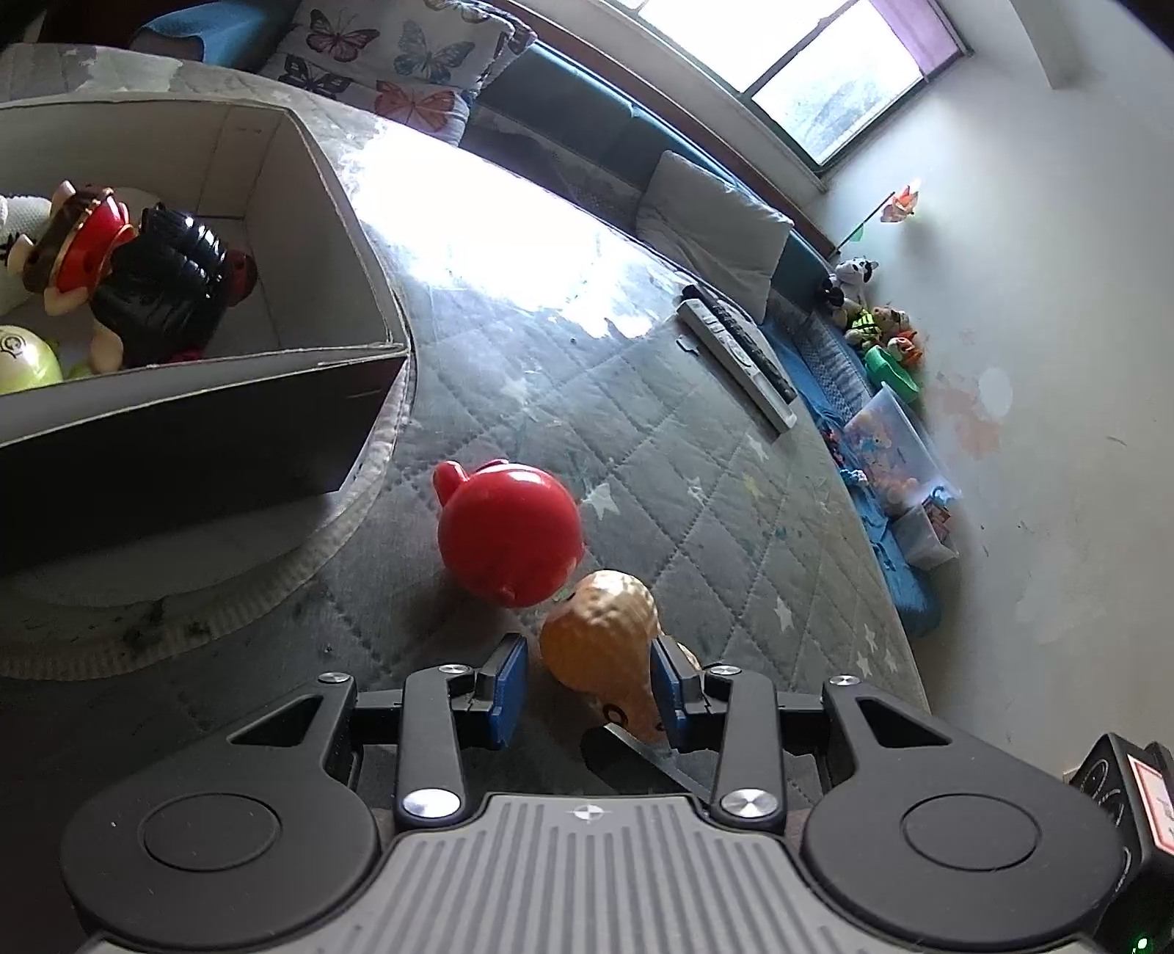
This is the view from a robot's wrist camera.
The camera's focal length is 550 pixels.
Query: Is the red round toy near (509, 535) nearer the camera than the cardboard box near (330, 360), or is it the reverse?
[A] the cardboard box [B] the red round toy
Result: A
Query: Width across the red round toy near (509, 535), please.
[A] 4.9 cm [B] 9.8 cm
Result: A
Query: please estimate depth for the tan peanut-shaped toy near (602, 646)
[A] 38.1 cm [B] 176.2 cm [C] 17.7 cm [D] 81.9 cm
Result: C
